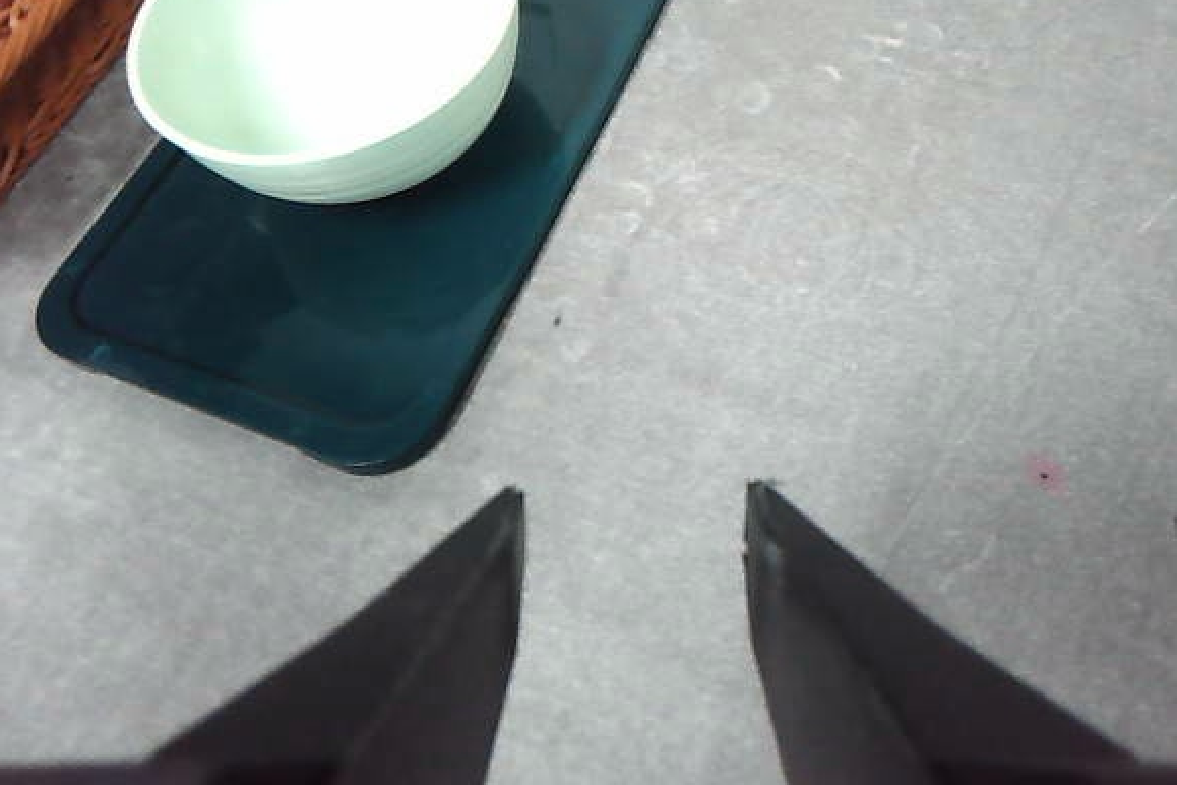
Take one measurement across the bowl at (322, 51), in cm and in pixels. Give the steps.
True size ≈ 12.9 cm
Opposite edges: (131, 39), (515, 39)
Size in the image = 515 − 131 = 384 px
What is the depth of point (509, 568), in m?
0.107
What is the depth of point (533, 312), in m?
0.317
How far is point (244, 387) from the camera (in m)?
0.308
